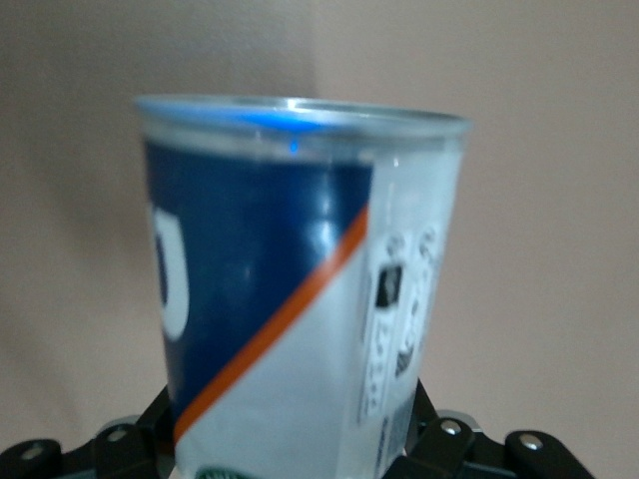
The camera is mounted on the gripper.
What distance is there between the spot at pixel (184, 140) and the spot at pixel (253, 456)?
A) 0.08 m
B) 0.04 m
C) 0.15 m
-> A
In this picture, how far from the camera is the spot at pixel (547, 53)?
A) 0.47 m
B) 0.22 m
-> B
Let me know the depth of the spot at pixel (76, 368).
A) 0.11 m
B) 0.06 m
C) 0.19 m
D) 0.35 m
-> C
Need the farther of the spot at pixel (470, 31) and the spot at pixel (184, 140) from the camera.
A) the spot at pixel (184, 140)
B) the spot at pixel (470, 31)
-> B
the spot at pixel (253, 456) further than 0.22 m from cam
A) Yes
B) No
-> B
